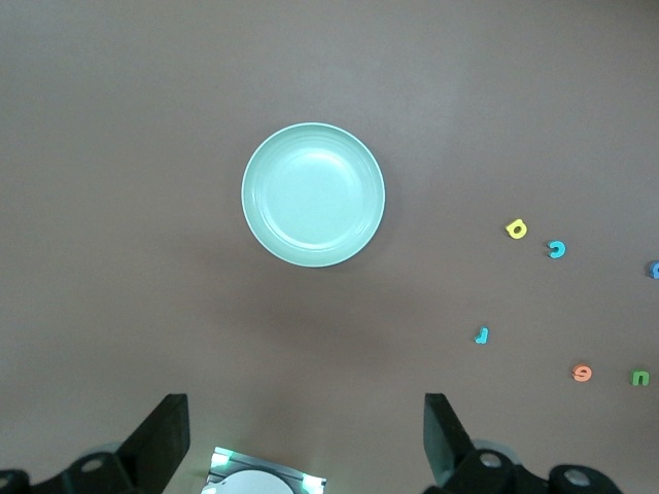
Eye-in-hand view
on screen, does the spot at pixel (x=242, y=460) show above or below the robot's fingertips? below
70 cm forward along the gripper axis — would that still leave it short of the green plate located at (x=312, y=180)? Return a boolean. false
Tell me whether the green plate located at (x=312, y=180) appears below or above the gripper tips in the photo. above
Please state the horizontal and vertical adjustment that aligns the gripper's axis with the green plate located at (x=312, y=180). left 1.9 cm and up 12.7 cm
